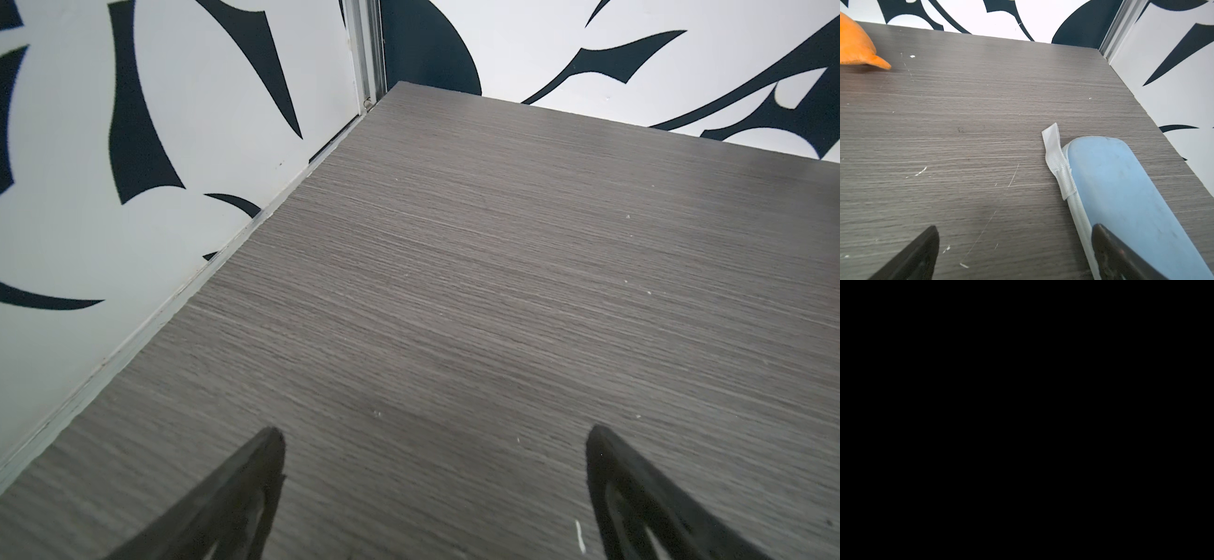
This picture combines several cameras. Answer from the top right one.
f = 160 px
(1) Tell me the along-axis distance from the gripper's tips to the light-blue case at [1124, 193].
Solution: About 3.8 centimetres.
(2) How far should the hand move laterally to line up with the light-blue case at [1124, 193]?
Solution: 9.4 centimetres to the right, approximately.
